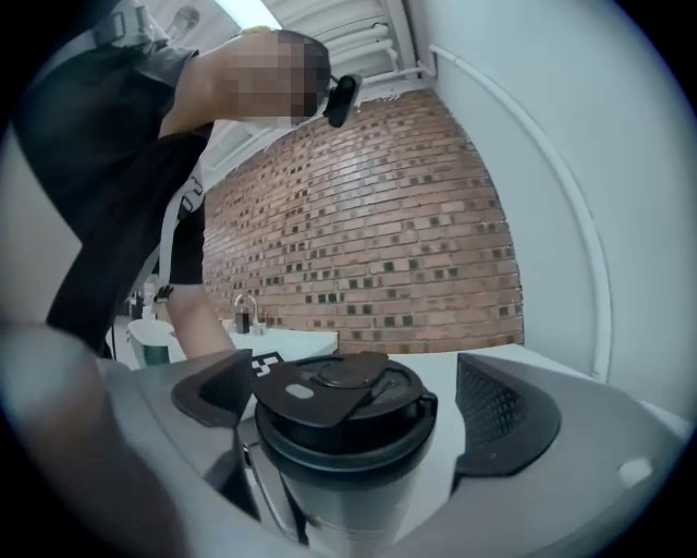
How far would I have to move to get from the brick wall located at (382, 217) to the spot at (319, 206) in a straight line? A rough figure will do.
38 cm
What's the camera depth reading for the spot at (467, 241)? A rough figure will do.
62 cm
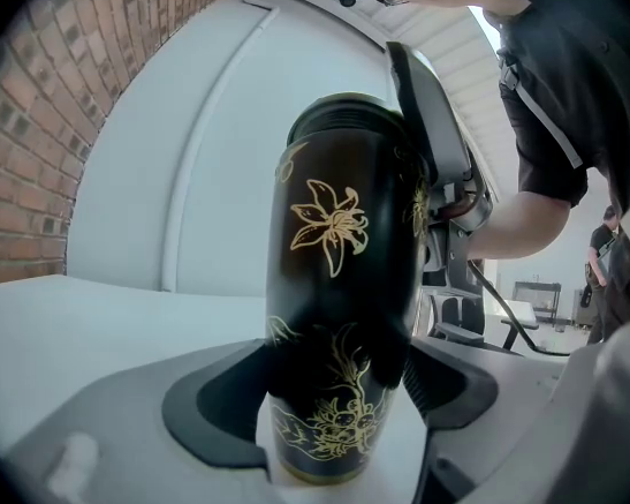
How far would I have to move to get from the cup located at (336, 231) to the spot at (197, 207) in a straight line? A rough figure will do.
57 cm
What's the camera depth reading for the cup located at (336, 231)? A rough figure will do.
7 cm
